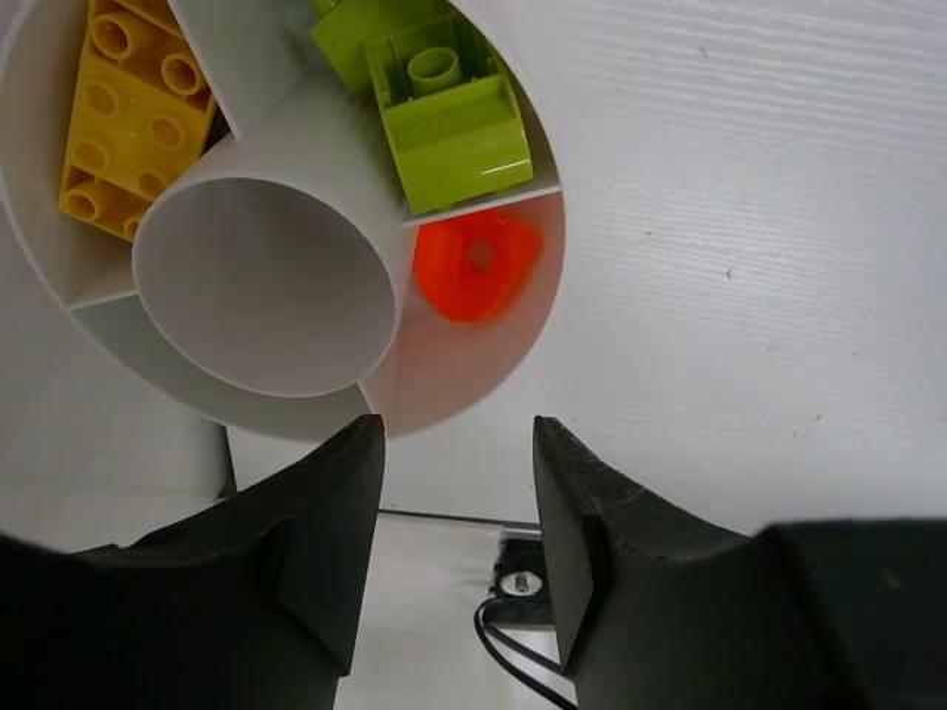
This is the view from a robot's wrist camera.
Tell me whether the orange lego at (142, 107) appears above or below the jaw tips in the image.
Above
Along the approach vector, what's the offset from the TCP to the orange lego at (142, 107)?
2.3 inches
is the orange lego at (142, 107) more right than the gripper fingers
Nope
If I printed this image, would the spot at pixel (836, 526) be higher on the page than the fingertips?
Nope
